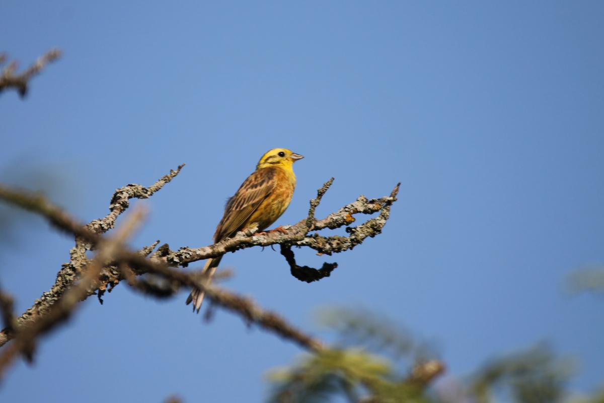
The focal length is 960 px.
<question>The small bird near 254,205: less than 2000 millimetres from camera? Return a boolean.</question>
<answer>True</answer>
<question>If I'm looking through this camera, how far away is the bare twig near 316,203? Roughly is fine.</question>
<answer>Roughly 72 centimetres.</answer>
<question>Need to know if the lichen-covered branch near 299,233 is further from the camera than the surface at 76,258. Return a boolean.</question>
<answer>True</answer>
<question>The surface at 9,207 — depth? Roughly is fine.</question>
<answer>Approximately 41 centimetres.</answer>
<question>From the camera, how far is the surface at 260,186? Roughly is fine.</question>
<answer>It's 92 centimetres away.</answer>
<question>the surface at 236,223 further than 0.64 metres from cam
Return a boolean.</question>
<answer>True</answer>
